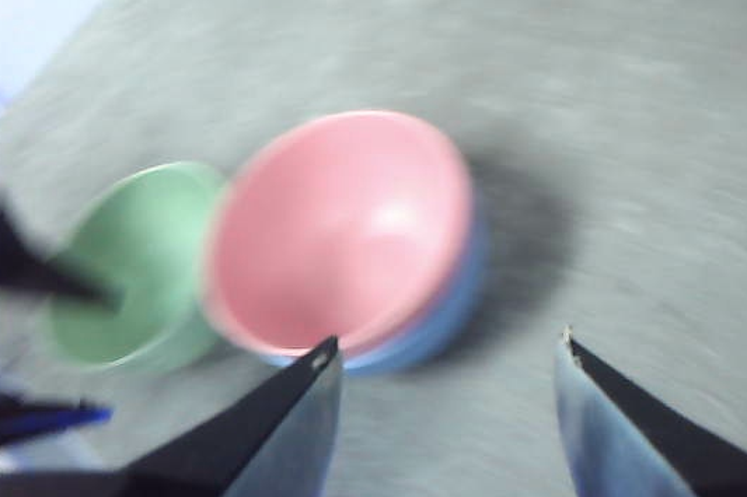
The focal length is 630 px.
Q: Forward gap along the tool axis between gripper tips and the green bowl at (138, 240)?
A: ~336mm
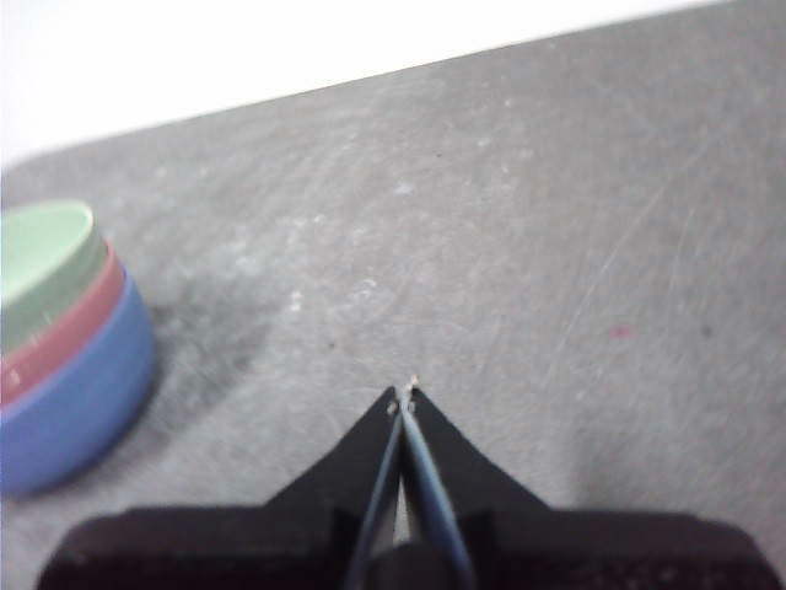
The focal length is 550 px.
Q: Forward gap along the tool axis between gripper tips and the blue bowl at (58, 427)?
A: ~111mm
